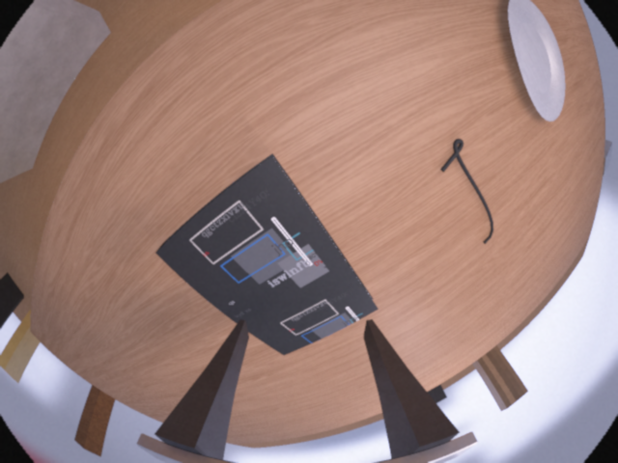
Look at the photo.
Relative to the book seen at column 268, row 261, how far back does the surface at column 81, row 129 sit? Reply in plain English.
35.8 cm.
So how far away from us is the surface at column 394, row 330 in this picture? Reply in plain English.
29.9 cm or so.
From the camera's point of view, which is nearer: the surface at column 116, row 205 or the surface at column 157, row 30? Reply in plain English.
The closer one is the surface at column 116, row 205.
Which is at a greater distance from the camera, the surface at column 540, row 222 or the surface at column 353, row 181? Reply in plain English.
The surface at column 540, row 222 sits farther back.
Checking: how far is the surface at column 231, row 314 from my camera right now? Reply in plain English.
21.2 cm.
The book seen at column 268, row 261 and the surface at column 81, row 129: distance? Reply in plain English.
Around 115.3 cm, point to point.
